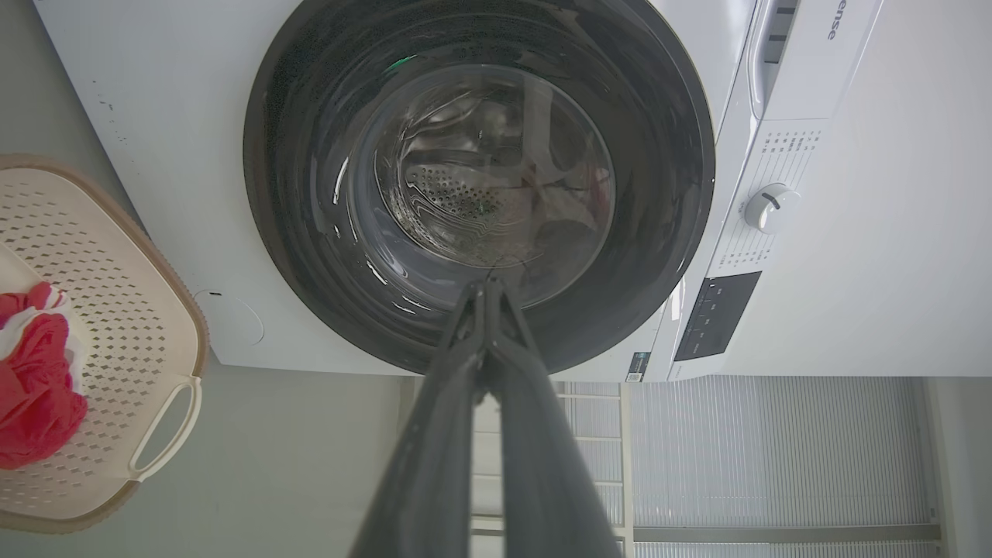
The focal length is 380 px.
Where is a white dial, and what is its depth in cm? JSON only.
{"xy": [773, 206], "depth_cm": 43.6}
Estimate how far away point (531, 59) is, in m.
0.361
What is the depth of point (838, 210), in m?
0.478
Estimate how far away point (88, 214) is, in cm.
33.8
